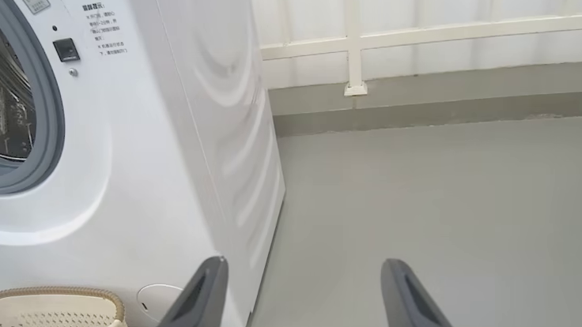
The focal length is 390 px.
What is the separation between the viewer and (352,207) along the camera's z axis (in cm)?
87.1

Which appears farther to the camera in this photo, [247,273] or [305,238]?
[305,238]

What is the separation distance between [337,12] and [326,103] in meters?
0.26

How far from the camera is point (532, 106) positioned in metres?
1.08

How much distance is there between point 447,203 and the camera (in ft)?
2.71

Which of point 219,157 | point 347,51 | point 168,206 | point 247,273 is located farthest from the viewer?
point 347,51

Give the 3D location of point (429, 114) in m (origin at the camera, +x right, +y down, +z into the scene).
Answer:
(0.397, -0.137, 1.144)

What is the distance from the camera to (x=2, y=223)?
561 mm

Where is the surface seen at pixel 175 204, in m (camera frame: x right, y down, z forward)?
(-0.139, 0.050, 0.478)

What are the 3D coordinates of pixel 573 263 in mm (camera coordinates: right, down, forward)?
(469, 165, 633)

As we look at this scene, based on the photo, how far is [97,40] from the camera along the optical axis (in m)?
0.39

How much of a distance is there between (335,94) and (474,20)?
1.433ft

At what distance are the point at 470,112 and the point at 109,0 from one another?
3.302ft

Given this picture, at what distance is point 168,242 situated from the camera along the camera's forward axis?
1.679 ft

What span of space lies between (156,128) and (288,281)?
39.7 centimetres

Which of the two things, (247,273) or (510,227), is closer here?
(247,273)

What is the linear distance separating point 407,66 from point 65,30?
1112 millimetres

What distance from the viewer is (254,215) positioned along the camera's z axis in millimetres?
690

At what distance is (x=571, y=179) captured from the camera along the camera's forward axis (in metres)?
0.83

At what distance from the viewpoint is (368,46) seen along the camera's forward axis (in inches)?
46.93

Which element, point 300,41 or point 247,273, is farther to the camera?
point 300,41

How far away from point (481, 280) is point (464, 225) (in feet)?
0.48

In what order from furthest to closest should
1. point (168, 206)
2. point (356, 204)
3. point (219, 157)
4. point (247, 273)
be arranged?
point (356, 204) > point (247, 273) > point (219, 157) > point (168, 206)
